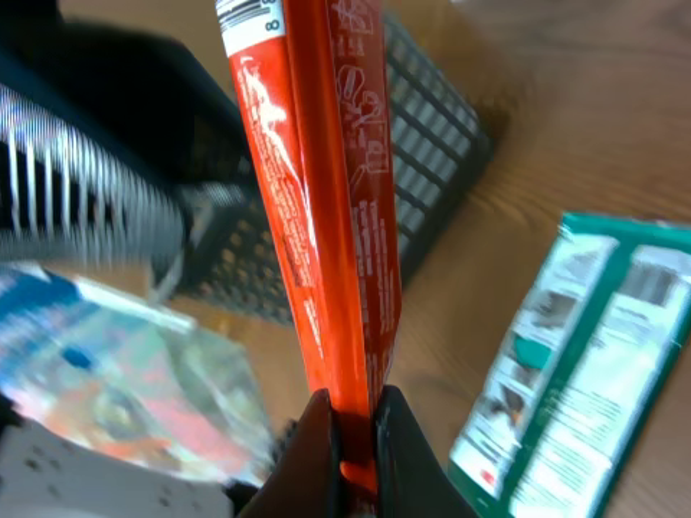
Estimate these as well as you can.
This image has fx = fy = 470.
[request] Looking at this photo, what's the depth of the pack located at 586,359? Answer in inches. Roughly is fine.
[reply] 15 inches
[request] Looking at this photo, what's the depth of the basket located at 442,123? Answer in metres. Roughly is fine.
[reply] 0.54 metres
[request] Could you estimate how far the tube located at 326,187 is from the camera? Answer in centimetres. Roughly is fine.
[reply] 8 centimetres
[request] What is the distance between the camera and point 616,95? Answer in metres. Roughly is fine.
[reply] 0.48 metres
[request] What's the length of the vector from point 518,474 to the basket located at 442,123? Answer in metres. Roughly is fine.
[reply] 0.37 metres
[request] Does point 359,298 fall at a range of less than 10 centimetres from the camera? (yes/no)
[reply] Yes
